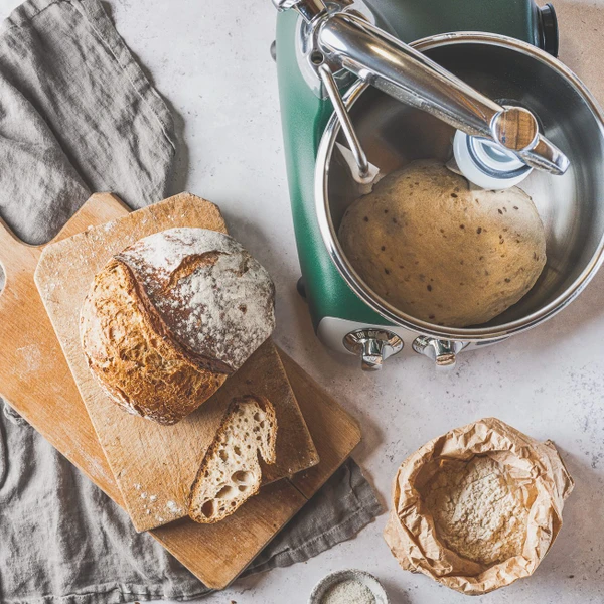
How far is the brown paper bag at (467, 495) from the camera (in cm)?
94.3
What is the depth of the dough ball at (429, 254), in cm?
79.8
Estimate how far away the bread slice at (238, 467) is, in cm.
96.1
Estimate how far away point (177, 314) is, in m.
0.88
